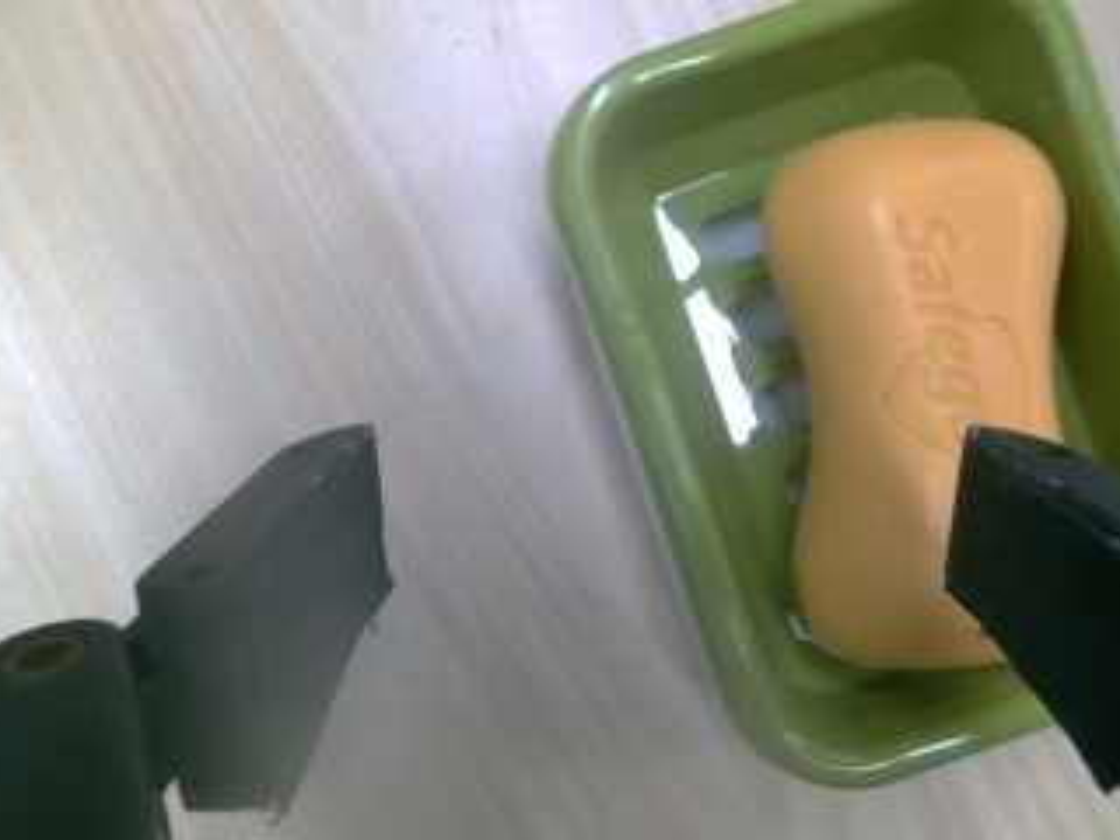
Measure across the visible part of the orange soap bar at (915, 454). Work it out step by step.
Real size ≈ 9.2 cm
Opposite edges: (915, 120), (915, 670)
Size in the image = 670 − 120 = 550 px
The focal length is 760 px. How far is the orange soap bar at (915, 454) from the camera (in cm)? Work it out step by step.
Distance = focal length × real size ÷ size in the image = 760 × 9.2 ÷ 550 = 12.7 cm
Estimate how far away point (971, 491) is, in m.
0.089
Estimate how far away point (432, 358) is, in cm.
16.0
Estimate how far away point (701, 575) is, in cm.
12.7
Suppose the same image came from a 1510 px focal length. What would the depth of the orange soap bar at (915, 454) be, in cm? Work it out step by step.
Distance = focal length × real size ÷ size in the image = 1510 × 9.2 ÷ 550 = 25.3 cm
